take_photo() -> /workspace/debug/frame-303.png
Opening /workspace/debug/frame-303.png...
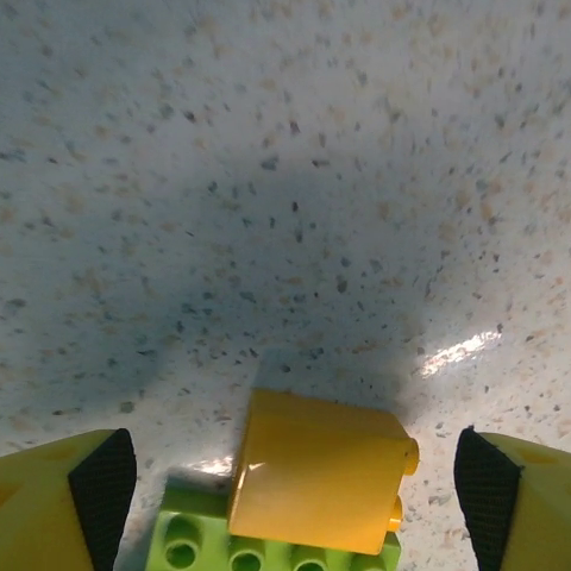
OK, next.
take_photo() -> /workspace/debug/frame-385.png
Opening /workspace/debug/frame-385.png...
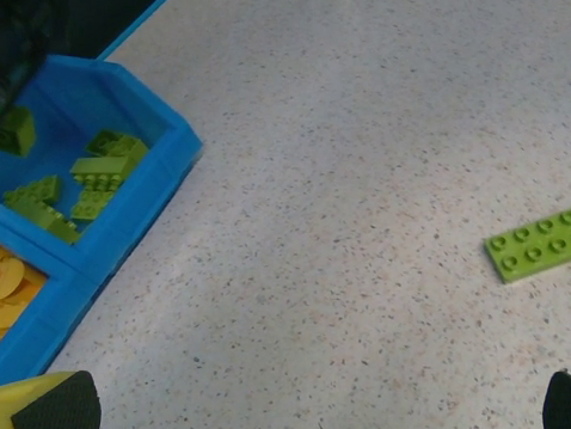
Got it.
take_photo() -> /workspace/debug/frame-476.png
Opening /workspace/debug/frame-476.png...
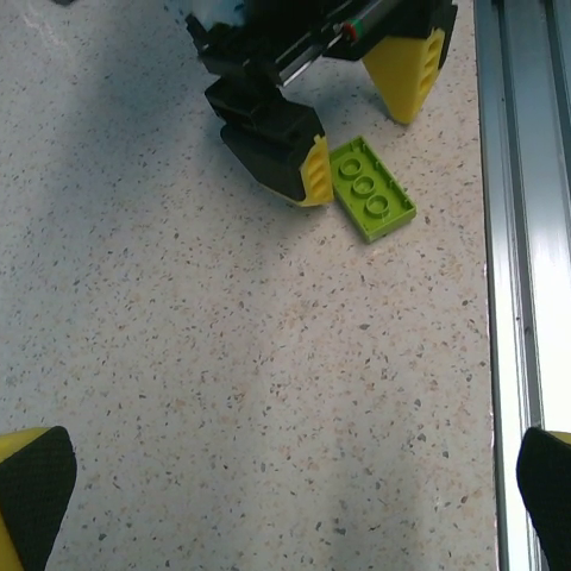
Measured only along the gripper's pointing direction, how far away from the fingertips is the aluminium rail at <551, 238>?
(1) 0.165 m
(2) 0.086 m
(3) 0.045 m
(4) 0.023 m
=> 1
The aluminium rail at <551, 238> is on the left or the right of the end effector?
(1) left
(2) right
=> 2
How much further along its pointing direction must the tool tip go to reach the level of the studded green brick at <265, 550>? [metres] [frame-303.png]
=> 0.005 m
